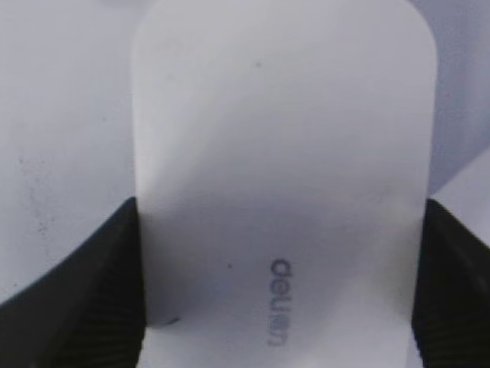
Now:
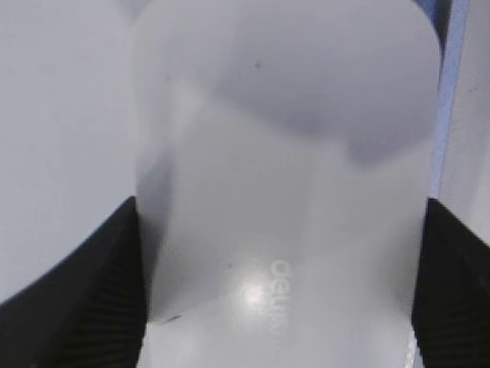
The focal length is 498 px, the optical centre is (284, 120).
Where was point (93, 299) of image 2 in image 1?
on the gripper
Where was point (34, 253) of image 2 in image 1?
out of view
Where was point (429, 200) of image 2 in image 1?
on the gripper
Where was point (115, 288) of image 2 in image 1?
on the gripper
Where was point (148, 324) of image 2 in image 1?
moved
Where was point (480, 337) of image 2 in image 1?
on the gripper
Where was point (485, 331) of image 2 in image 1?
on the gripper
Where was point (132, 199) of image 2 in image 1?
on the gripper
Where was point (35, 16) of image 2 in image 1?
out of view
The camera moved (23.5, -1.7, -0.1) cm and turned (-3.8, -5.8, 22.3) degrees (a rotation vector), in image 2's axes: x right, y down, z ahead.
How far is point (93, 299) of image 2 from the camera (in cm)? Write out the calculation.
Same point in image 1: it moves with the camera, so can't triangulate
Estimated depth ≈ 8.0 cm
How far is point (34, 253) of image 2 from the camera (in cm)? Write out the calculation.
Same point in image 1: out of view, so can't triangulate
Estimated depth ≈ 15.3 cm
